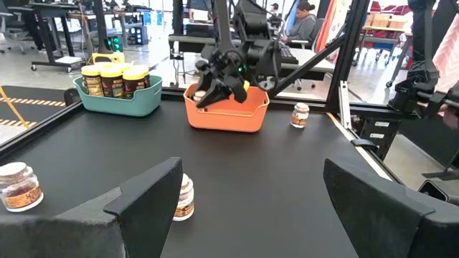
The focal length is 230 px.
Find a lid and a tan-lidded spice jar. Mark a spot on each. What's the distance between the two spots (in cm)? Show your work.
Lid: pixel (90, 70), depth ≈ 57.9 cm
Tan-lidded spice jar: pixel (21, 196), depth ≈ 31.3 cm
Offset in the image plane ≈ 25.2 cm
Depth offset = 57.9 − 31.3 = 26.6 cm
Distance = √(offset in the image plane² + depth offset²) = √(25.2² + 26.6²) = 36.6 cm
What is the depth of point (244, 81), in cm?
52.8
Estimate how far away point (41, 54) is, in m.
4.250
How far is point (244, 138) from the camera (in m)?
0.557
